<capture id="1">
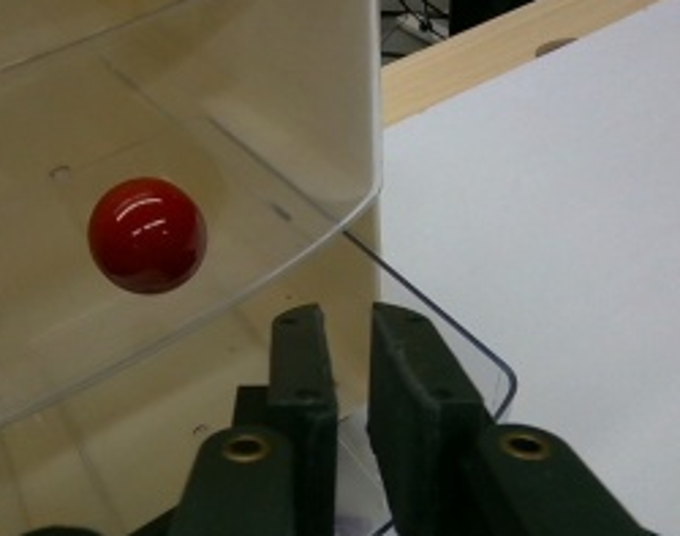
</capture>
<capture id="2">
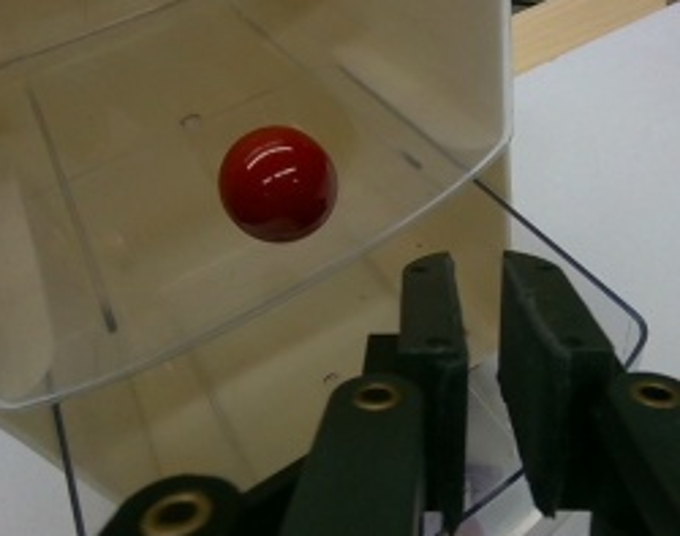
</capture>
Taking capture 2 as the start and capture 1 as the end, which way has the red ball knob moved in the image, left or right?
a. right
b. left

b

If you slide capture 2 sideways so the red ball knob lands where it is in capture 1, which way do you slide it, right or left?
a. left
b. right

a

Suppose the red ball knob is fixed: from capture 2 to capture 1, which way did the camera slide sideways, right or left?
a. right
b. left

a

